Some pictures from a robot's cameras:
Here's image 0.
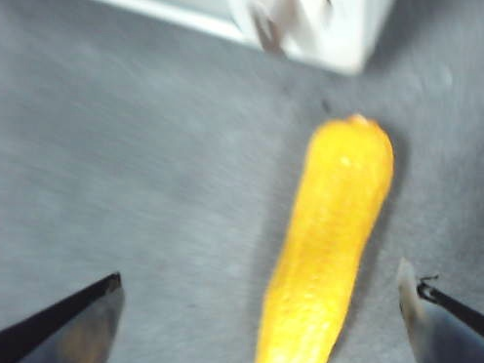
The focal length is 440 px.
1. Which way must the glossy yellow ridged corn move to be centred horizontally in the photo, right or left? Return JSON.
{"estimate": "left"}
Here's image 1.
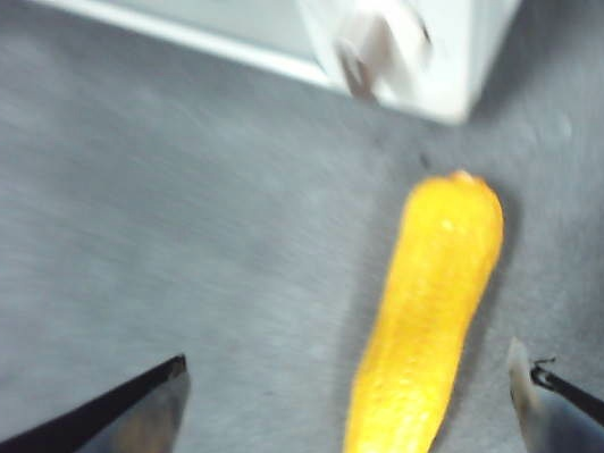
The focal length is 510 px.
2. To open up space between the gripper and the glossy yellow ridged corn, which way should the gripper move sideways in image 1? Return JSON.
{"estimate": "left"}
